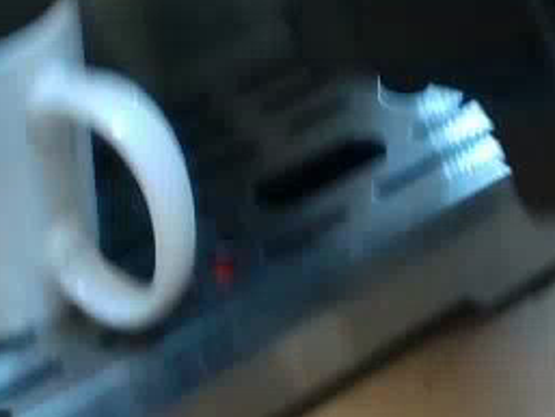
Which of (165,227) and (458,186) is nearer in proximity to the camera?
(165,227)

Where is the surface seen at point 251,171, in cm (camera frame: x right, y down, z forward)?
(-0.9, -1.3, 45.2)

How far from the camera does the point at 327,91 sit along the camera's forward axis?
488 mm

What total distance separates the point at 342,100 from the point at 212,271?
10.2 cm

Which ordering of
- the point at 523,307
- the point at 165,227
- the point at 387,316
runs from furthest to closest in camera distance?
the point at 523,307
the point at 387,316
the point at 165,227

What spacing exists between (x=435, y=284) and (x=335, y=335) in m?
0.044

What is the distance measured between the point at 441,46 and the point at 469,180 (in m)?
0.208

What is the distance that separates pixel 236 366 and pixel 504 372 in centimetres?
11.5

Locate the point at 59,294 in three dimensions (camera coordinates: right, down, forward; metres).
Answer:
(-0.063, 0.025, 0.389)

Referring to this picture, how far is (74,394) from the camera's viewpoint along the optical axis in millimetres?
375

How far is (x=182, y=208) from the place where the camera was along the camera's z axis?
34.5 centimetres

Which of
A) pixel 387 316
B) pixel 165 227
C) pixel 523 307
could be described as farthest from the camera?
pixel 523 307

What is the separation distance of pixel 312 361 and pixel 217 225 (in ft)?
0.180

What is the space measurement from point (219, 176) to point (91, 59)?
0.060 metres

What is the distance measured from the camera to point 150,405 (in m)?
0.378

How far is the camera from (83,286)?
0.379 meters

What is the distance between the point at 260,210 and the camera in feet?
1.430

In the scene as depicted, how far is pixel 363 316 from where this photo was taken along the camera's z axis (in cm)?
42.4

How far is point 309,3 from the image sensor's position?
266mm

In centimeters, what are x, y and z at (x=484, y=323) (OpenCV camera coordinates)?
(7.6, 4.2, 47.9)

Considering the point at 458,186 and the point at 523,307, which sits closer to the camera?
the point at 458,186

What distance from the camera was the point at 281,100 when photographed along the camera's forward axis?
1.584 ft
